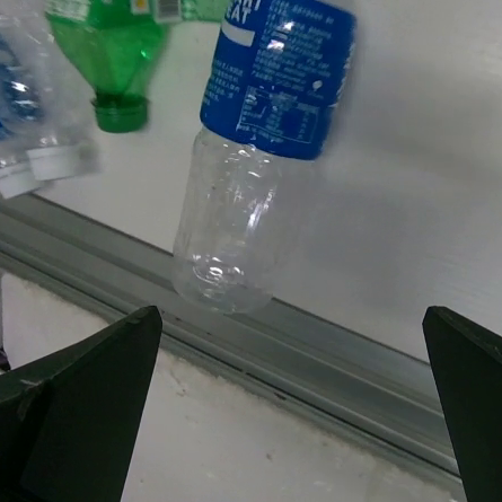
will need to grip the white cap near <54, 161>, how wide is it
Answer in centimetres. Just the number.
2.0

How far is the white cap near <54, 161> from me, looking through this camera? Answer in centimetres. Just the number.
28.5

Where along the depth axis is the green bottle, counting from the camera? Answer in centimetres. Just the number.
23.1

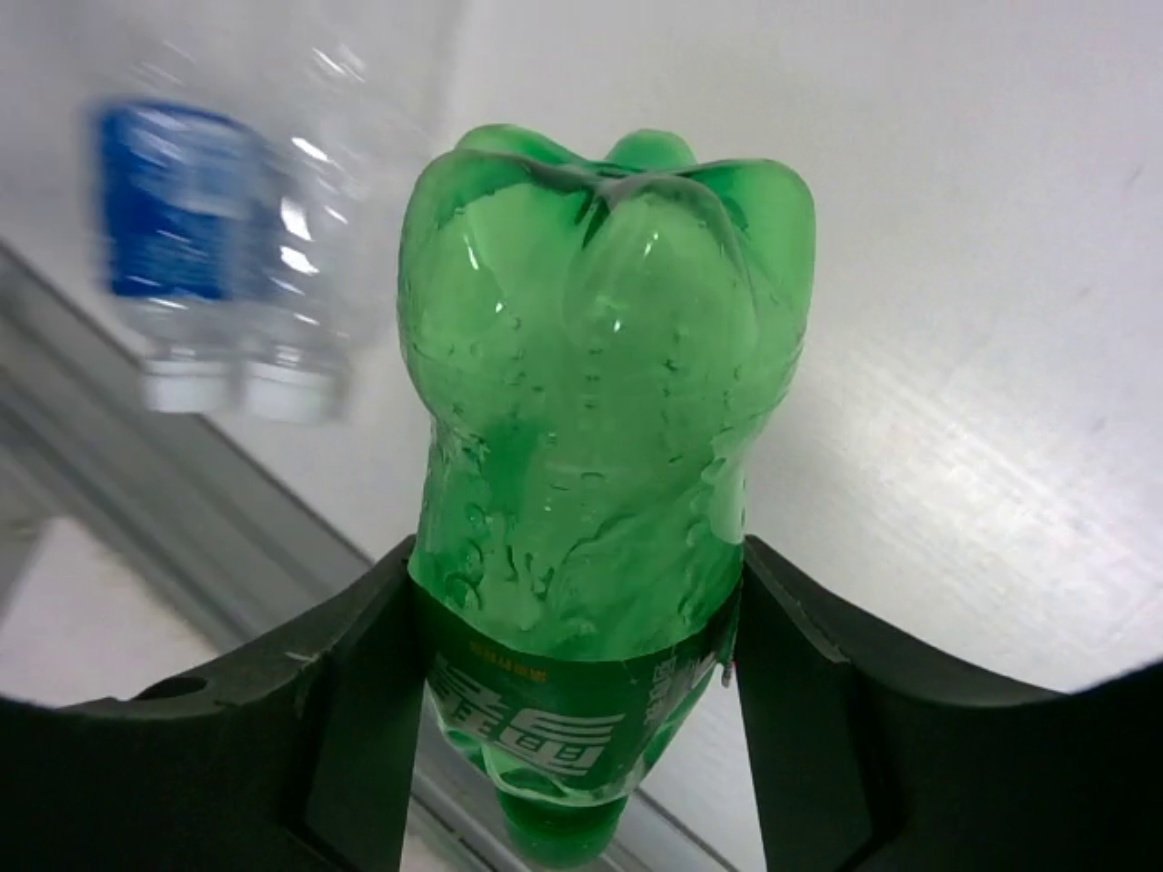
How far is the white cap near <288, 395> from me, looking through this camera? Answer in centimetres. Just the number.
26.1

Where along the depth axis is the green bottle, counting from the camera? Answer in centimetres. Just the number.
9.6

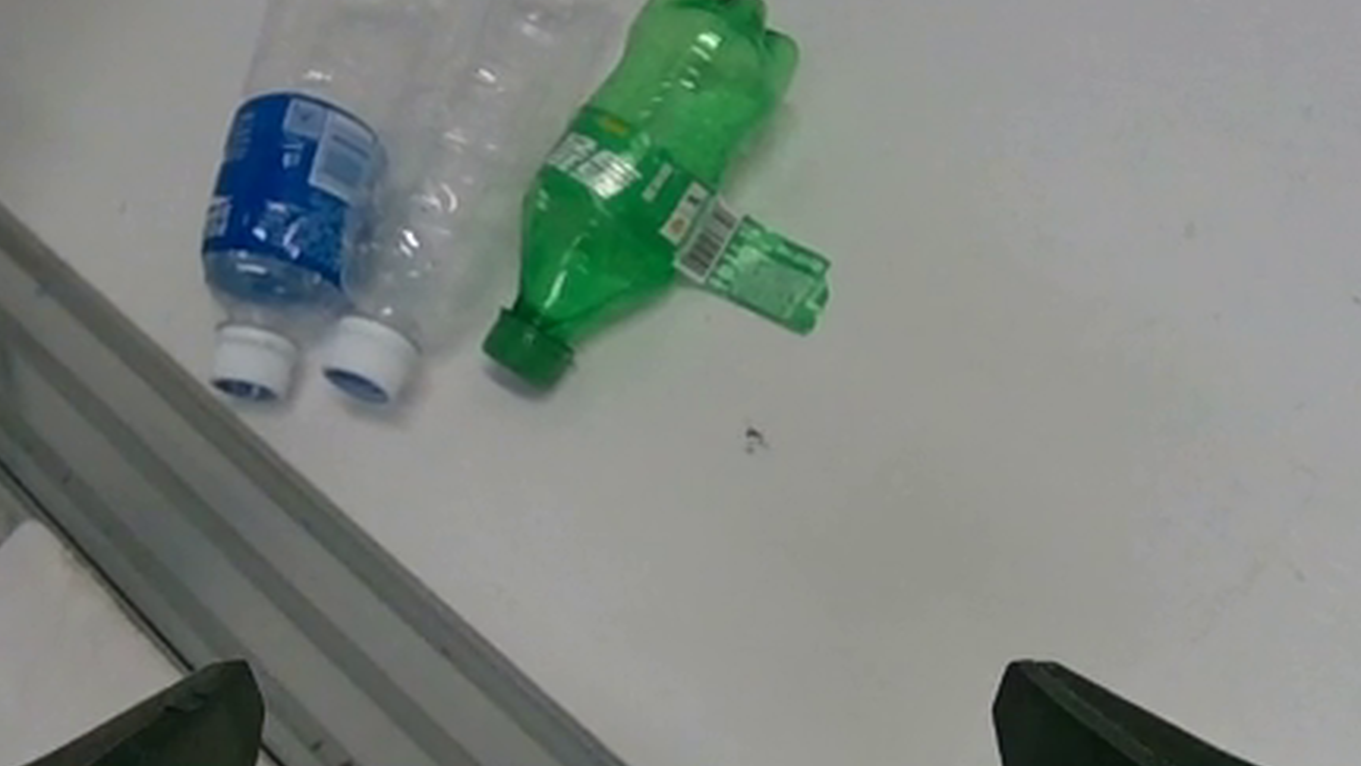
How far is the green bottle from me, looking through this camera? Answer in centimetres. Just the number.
42.8

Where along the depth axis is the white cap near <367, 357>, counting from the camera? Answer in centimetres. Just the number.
44.3

